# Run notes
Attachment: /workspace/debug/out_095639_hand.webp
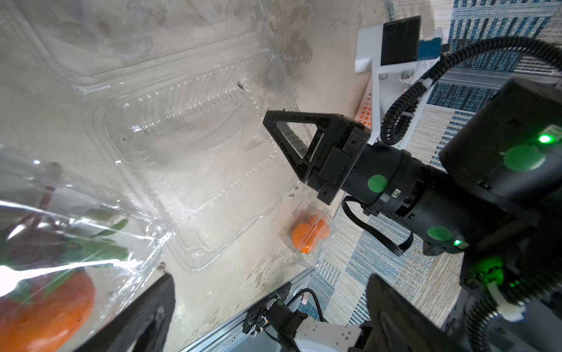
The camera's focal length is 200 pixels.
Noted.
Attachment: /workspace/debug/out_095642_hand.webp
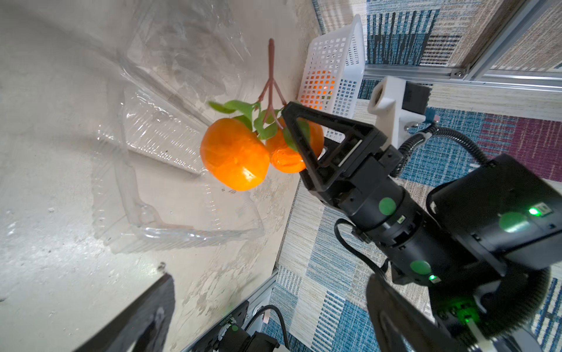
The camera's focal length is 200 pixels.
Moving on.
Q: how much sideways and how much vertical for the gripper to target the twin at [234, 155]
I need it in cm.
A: left by 3.6; up by 1.5
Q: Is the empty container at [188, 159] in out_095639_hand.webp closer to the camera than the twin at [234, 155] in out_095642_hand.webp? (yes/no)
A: no
